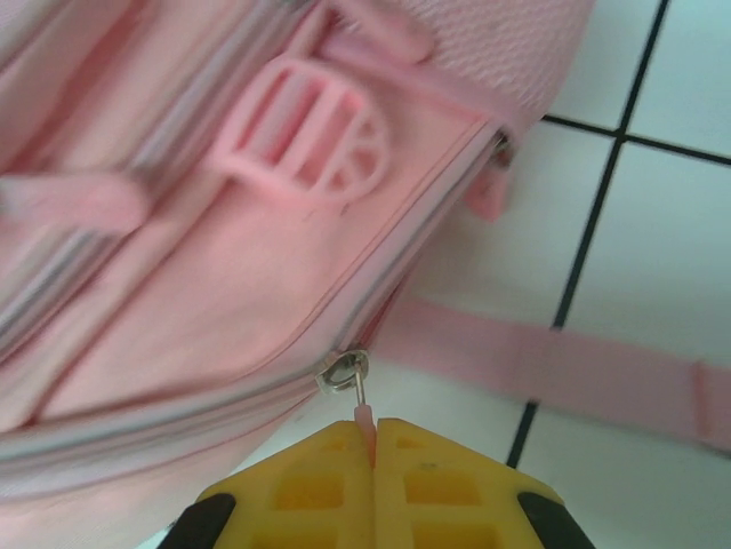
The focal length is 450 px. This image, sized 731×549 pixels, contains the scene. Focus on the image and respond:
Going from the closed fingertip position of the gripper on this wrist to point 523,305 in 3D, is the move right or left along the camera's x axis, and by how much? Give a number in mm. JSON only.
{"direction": "right", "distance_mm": 56}

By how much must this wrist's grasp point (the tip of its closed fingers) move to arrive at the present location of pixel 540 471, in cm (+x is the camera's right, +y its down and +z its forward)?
(5.7, 3.0, 5.7)

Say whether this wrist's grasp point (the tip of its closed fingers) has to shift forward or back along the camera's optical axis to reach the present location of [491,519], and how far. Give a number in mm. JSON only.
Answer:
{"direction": "back", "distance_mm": 36}

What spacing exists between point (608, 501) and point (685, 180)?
0.12m

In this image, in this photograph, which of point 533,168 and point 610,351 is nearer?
point 610,351

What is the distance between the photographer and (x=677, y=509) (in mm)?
141

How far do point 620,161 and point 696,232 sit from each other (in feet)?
0.12

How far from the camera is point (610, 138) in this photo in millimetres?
177

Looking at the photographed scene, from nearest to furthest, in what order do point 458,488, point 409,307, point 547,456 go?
point 458,488
point 547,456
point 409,307

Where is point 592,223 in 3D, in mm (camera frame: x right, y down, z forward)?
(86, -21, 169)

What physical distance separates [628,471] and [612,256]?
7.4 cm

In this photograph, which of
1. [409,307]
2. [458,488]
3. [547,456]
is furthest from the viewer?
[409,307]

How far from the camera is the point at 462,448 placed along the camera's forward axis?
7.6cm

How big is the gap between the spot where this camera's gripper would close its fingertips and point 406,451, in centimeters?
1.9

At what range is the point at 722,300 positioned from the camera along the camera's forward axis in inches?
6.07

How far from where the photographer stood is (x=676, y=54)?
0.18m

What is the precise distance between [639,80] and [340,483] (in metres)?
0.20

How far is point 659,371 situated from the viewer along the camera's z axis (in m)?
0.15

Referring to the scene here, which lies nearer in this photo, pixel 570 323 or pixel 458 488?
pixel 458 488

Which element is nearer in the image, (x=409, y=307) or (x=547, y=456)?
(x=547, y=456)

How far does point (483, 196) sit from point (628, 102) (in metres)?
0.07

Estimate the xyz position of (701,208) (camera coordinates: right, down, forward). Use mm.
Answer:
(123, -26, 164)

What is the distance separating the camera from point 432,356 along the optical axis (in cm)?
16.7

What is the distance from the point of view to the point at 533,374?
0.16 metres

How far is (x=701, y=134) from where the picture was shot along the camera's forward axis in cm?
17.1

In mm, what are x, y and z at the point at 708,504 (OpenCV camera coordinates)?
(107, 70, 140)

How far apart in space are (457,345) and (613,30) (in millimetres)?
149
